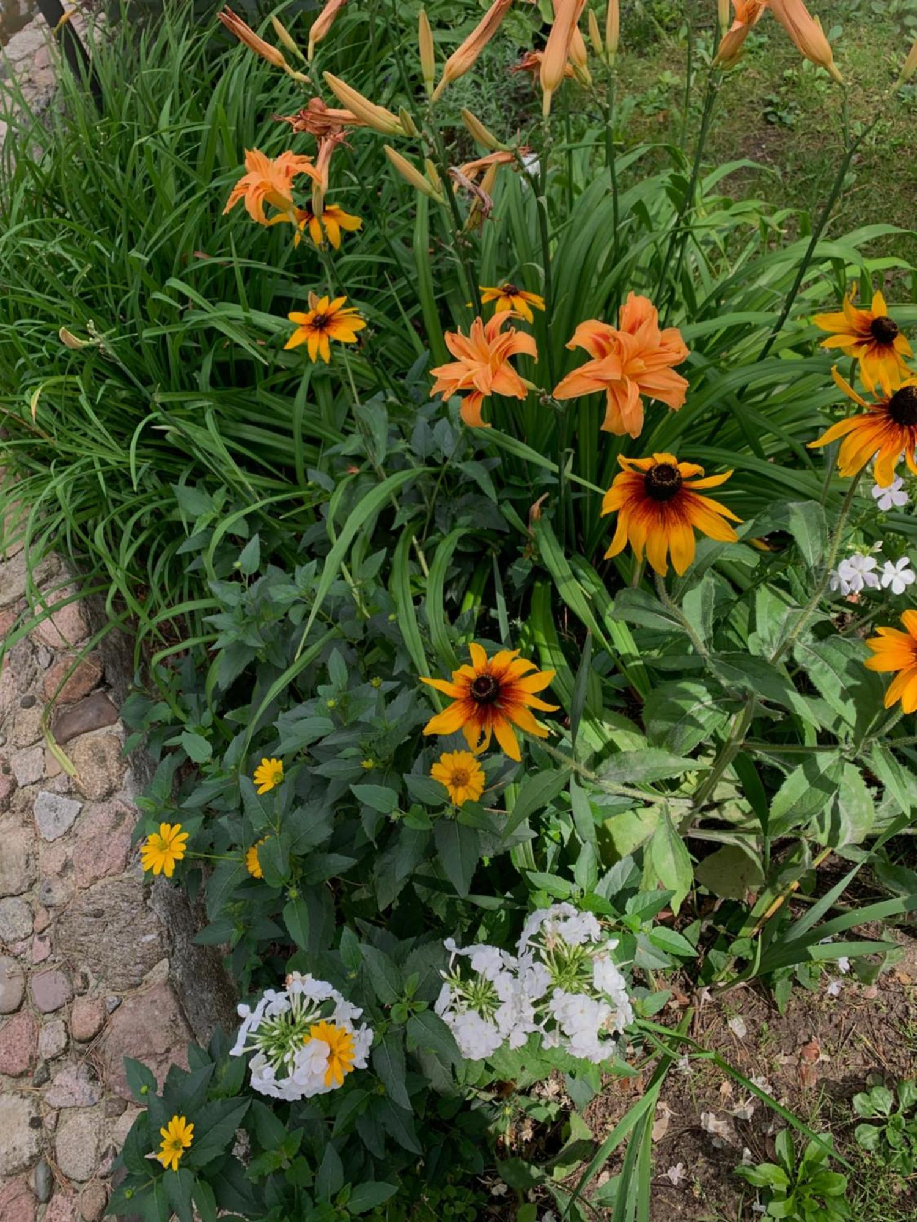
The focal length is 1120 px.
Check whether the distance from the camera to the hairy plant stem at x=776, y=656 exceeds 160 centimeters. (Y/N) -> N
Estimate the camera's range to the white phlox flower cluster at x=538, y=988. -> The distance between the camera and the white phlox flower cluster at x=538, y=988 comes out to 76.7 centimeters.
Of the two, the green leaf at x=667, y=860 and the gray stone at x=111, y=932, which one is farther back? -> Ranking the green leaf at x=667, y=860 and the gray stone at x=111, y=932 by depth, the farther comes out as the gray stone.
